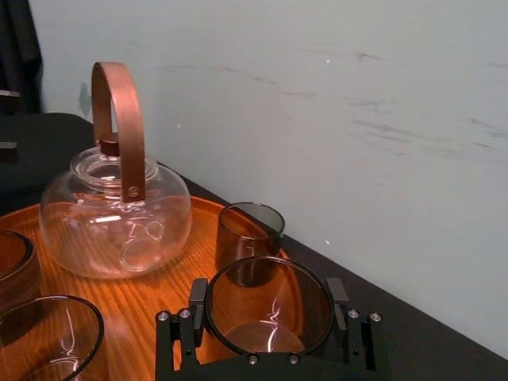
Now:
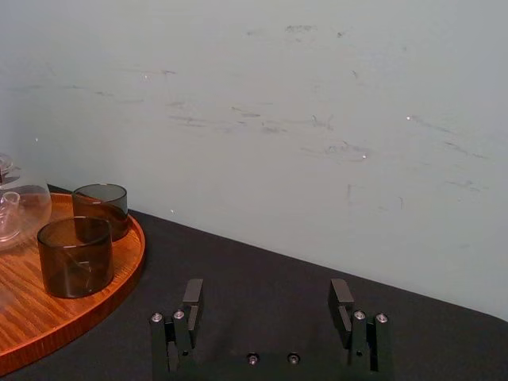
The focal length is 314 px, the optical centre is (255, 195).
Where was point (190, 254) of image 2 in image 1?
hidden
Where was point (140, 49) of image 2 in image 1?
[327, 21]
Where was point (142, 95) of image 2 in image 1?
[317, 87]
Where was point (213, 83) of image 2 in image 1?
[442, 78]
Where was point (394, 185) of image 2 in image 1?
out of view
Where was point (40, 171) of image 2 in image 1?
[179, 160]
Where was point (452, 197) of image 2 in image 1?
out of view
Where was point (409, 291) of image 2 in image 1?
out of view
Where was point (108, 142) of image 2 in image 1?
[259, 142]
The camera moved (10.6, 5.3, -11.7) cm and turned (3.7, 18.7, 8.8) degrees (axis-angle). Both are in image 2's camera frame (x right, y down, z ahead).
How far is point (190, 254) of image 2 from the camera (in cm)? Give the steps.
In image 1: hidden, so can't triangulate
Depth ≈ 41.7 cm
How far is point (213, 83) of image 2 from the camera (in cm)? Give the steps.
In image 1: (442, 78)
Lens distortion: small
With the camera's turn undone = (442, 78) rotated by (-3.7, -18.7, -8.8) degrees = (305, 96)
Parallax in x = 305 - 213 = 92 px
Pixels from centre = 305 - 255 = 50 px
Depth = (focal length * move right - pixels from centre * move ahead) / parallax = (314 * 10.6 - 50 * (-11.7)) / 92 = (3328.4 - (-585)) / 92 = 3913.4 / 92 = 42.5 cm
